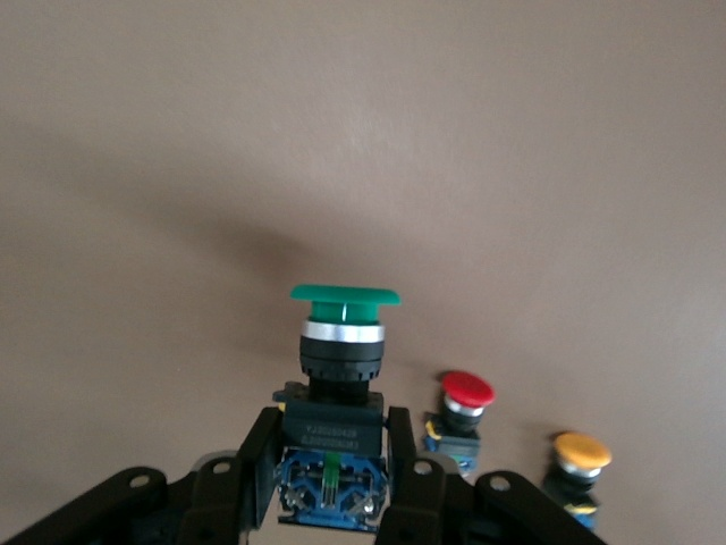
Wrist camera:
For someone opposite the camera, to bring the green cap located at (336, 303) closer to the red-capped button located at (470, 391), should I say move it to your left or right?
Left.

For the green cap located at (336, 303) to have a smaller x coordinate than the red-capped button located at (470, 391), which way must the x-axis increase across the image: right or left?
Right.

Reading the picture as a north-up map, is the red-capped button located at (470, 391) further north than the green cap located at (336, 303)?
No.

